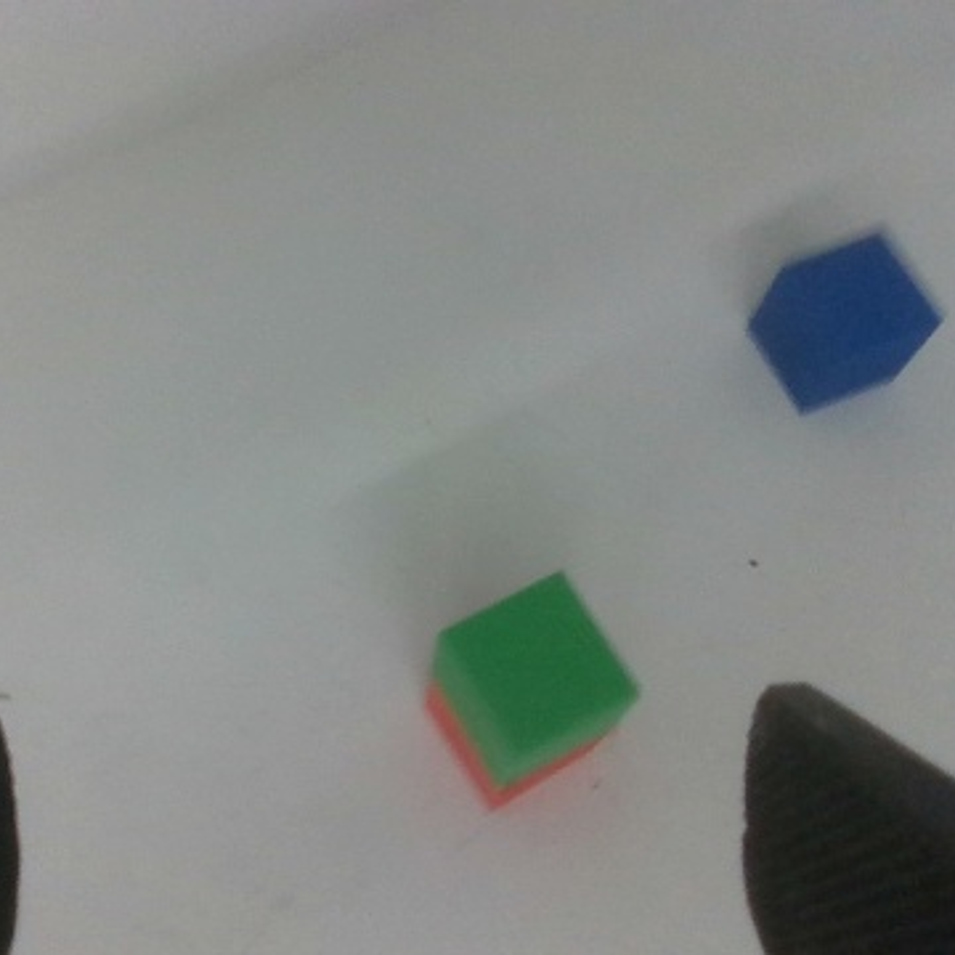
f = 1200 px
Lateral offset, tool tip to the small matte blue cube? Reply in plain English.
8.2 in right to line up with the small matte blue cube.

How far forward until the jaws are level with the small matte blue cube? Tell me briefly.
About 15.5 in.

